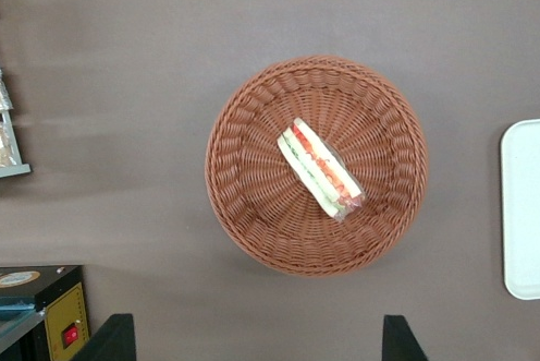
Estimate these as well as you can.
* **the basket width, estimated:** 29.1 cm
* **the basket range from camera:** 60.2 cm
